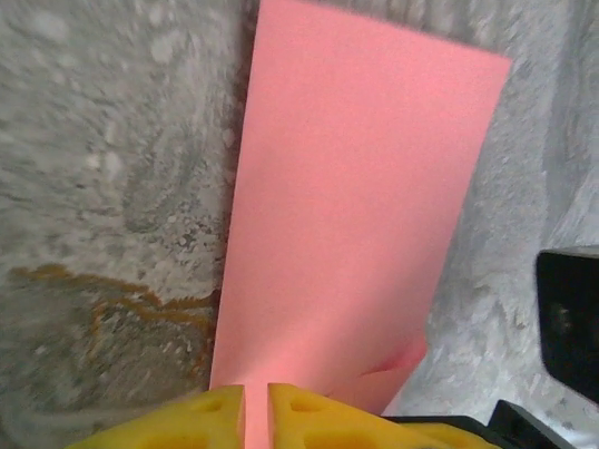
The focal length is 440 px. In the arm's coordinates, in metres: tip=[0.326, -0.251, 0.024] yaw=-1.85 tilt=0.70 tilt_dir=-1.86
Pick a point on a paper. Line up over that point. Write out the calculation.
Paper: at (370, 111)
Spot straight below the gripper: (228, 384)
Error right in the image ≈ 0.038 m
Error up in the image ≈ 0.057 m
Image right, in the arm's axes = (cos(yaw), sin(yaw)) = (cos(-1.85), sin(-1.85)) = (-0.276, -0.961)
Image up, in the arm's axes = (-sin(yaw), cos(yaw)) = (0.961, -0.276)
Move = error right × image right + error up × image up = 0.038 × (-0.276, -0.961) + 0.057 × (0.961, -0.276) = (0.044, -0.052) m
Goal = tip + move = (0.326, -0.251) + (0.044, -0.052) = (0.370, -0.303) m
Length of the move = √(0.044² + (-0.052)²) = 0.068 m
Lined up before the move (within 0.02 m)? 0.068 ≥ 0.02, so no
